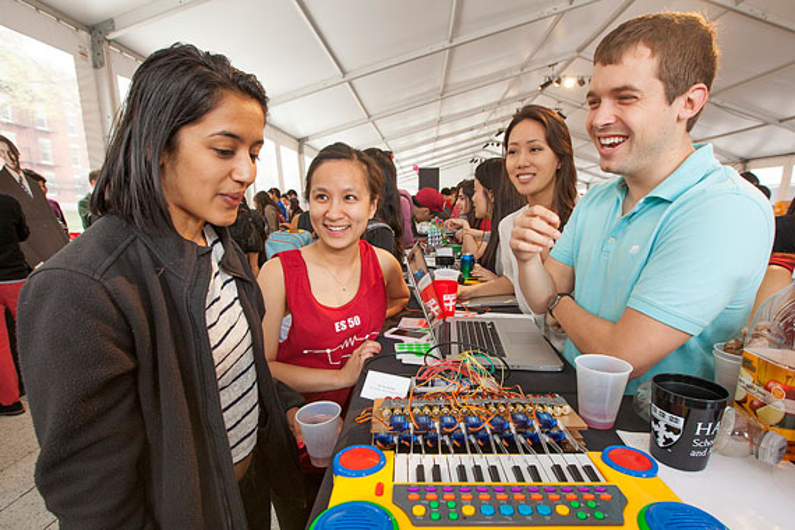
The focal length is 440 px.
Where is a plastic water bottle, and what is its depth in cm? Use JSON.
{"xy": [748, 438], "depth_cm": 54.9}
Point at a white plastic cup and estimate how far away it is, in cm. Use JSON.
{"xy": [600, 388], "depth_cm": 59.2}
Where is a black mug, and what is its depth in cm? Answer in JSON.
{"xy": [685, 419], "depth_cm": 51.3}
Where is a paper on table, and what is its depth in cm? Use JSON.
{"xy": [385, 385], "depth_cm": 73.1}
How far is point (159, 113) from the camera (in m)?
0.589
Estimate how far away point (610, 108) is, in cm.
74.8
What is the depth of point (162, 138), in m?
0.587
